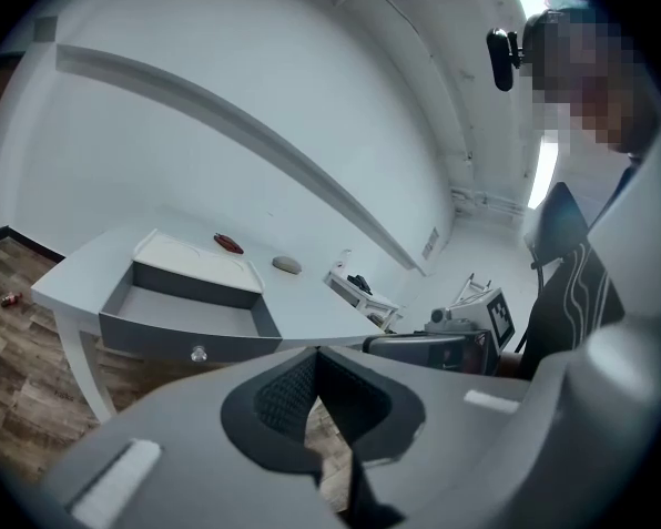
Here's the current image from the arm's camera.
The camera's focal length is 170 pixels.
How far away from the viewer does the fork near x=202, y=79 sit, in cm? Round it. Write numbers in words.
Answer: Not in this picture
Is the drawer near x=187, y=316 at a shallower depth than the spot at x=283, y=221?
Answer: Yes
